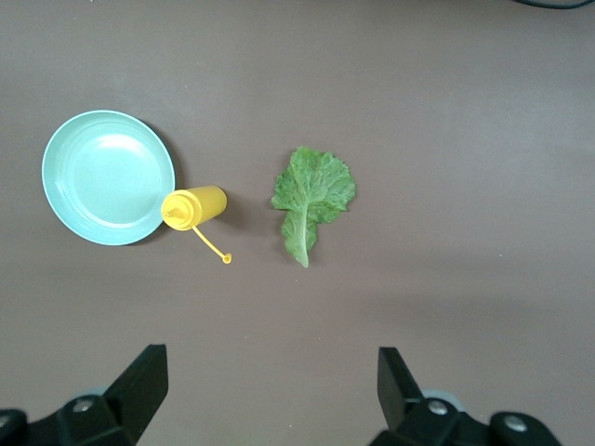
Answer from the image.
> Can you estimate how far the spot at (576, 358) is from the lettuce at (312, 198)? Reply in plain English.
Measured in 3D, the distance from the lettuce at (312, 198) to the spot at (576, 358) is 504 mm.
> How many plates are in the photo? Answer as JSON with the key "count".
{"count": 1}
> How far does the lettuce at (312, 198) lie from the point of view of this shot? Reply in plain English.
The lettuce at (312, 198) lies at roughly 526 mm from the camera.
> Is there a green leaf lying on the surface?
Yes, a green leaf is lying on the surface.
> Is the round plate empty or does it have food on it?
The plate is empty.
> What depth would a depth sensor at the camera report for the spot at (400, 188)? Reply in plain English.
The range from the camera to the spot at (400, 188) is 543 mm.
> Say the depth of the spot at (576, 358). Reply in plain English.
The range from the camera to the spot at (576, 358) is 579 mm.
